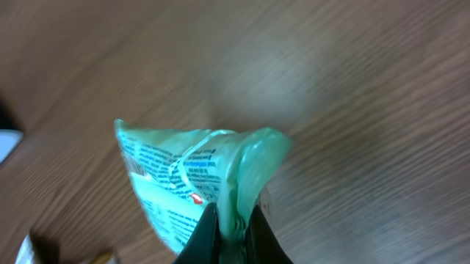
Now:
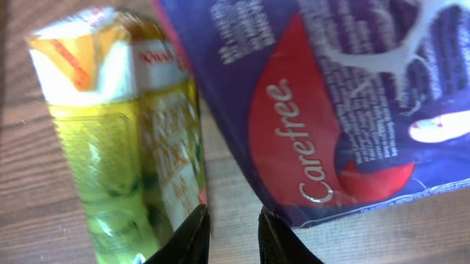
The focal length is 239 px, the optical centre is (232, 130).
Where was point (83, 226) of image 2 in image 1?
out of view
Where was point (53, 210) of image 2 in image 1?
out of view
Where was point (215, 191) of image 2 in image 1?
out of view
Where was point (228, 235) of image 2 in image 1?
out of view
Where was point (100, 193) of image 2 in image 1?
out of view
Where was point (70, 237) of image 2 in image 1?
out of view
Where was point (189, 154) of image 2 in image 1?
out of view
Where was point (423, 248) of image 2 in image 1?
out of view
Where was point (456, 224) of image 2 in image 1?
out of view
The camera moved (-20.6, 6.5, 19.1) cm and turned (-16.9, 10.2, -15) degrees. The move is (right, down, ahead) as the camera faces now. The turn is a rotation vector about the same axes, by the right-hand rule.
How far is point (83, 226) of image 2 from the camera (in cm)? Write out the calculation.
Same point in image 1: out of view, so can't triangulate
Depth by eye ≈ 17.6 cm
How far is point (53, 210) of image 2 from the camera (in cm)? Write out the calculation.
Same point in image 1: out of view, so can't triangulate
Depth by eye ≈ 17.5 cm
